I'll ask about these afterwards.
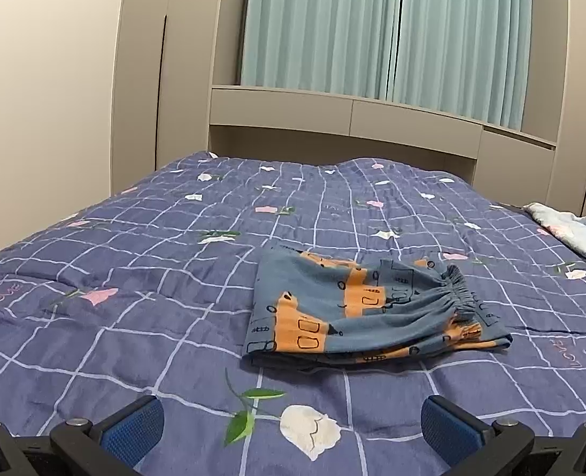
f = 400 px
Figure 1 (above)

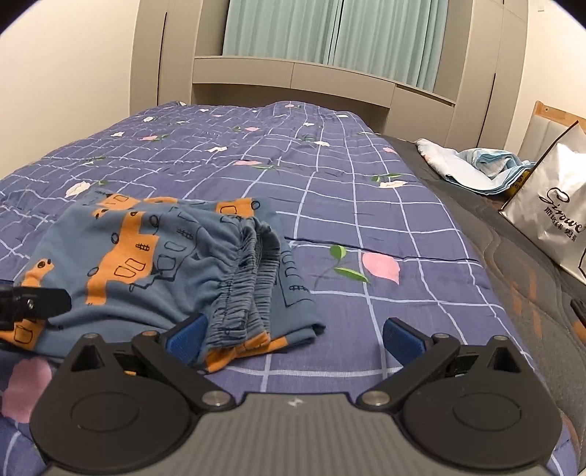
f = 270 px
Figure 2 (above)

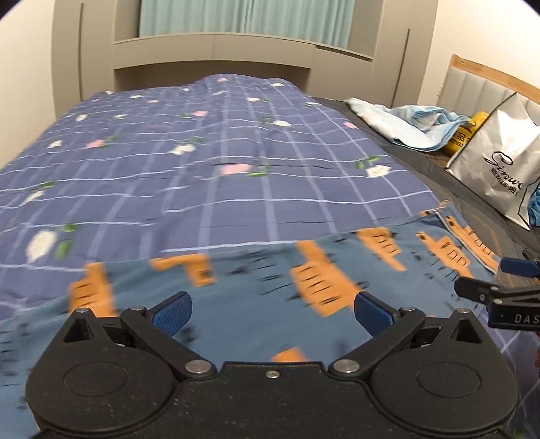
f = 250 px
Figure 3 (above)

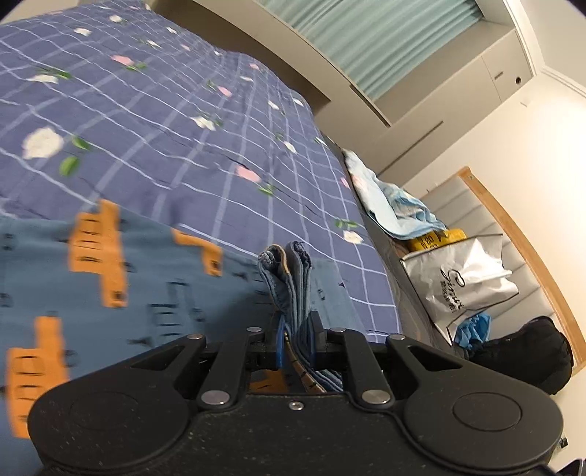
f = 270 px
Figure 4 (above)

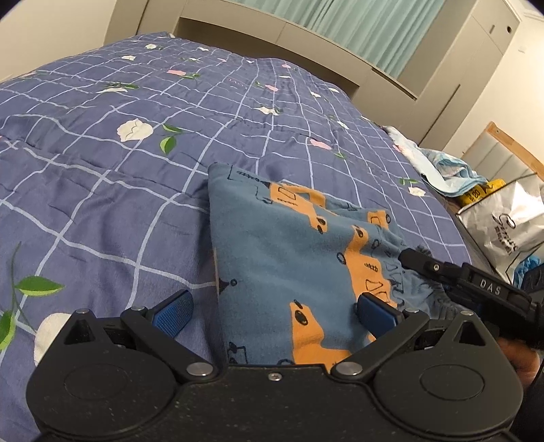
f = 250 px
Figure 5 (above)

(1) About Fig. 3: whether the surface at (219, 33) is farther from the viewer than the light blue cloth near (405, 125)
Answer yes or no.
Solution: Yes.
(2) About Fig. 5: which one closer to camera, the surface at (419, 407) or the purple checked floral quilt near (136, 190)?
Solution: The surface at (419, 407) sits closer.
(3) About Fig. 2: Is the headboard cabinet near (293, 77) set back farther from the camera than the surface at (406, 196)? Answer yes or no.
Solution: Yes.
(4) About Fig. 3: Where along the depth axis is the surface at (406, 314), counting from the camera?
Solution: It's roughly 3.4 inches from the lens.
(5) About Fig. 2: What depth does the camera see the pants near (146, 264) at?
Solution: The depth is 6.6 inches.
